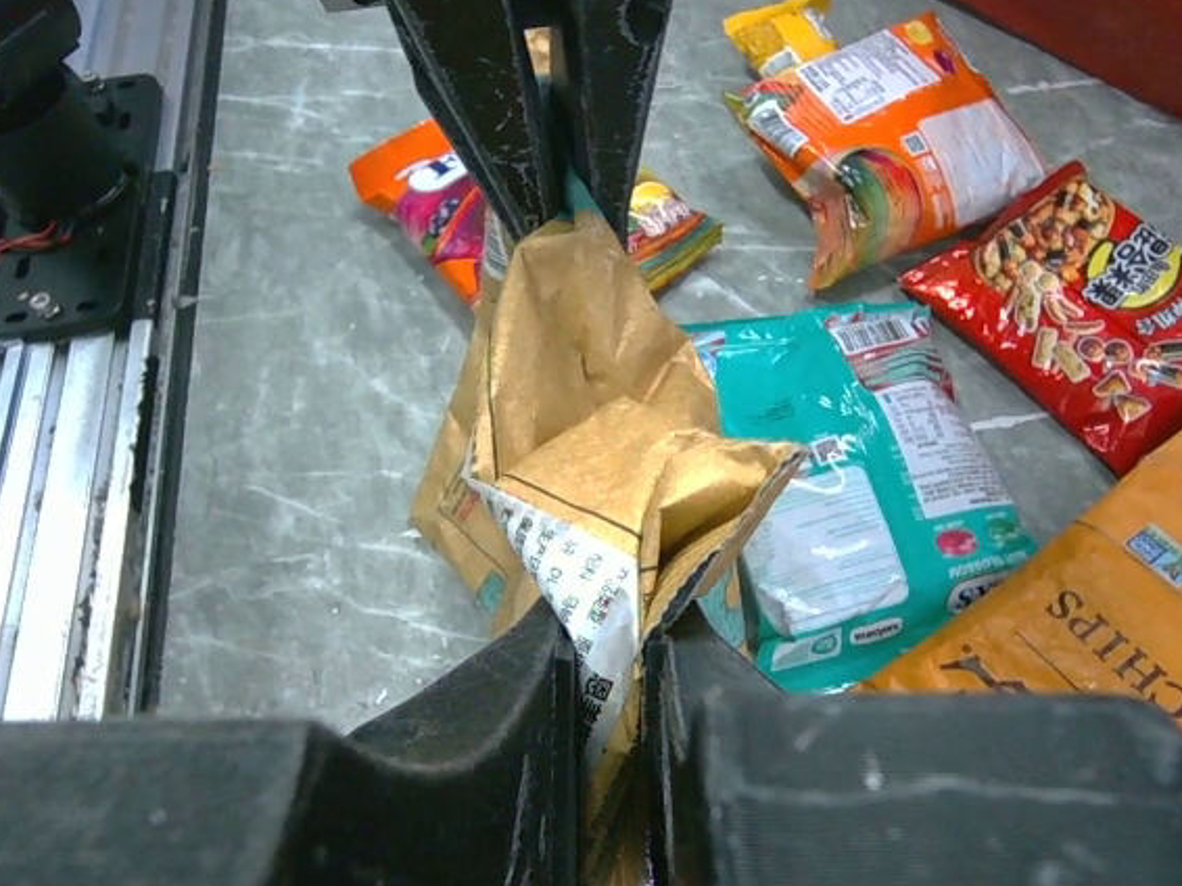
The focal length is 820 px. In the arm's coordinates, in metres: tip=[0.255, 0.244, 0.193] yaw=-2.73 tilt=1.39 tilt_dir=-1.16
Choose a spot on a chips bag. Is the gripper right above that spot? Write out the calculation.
Chips bag: pixel (782, 36)
Where the gripper would land: (640, 573)
Error right in the image: about 0.073 m
Error up in the image: about 0.399 m
Image right, in the arm's axes = (cos(yaw), sin(yaw)) = (cos(-2.73), sin(-2.73)) = (-0.916, -0.400)
Image up, in the arm's axes = (-sin(yaw), cos(yaw)) = (0.400, -0.916)
Move = error right * image right + error up * image up = 0.073 * (-0.916, -0.400) + 0.399 * (0.400, -0.916) = (0.093, -0.395) m
Goal = tip + move = (0.255, 0.244) + (0.093, -0.395) = (0.348, -0.151) m
Distance to move = sqrt(0.093^2 + (-0.395)^2) = 0.406 m
Lined up (within 0.02 m)? 0.406 >= 0.02, so no
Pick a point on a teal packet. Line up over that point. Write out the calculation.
Teal packet: pixel (894, 527)
Where the gripper would land: (640, 573)
Error right in the image: about 0.095 m
Error up in the image: about 0.085 m
Image right, in the arm's axes = (cos(yaw), sin(yaw)) = (cos(-2.73), sin(-2.73)) = (-0.916, -0.400)
Image up, in the arm's axes = (-sin(yaw), cos(yaw)) = (0.400, -0.916)
Move = error right * image right + error up * image up = 0.095 * (-0.916, -0.400) + 0.085 * (0.400, -0.916) = (-0.053, -0.116) m
Goal = tip + move = (0.255, 0.244) + (-0.053, -0.116) = (0.202, 0.128) m
Distance to move = sqrt((-0.053)^2 + (-0.116)^2) = 0.128 m
Lined up already (within 0.02 m)? 0.128 >= 0.02, so no
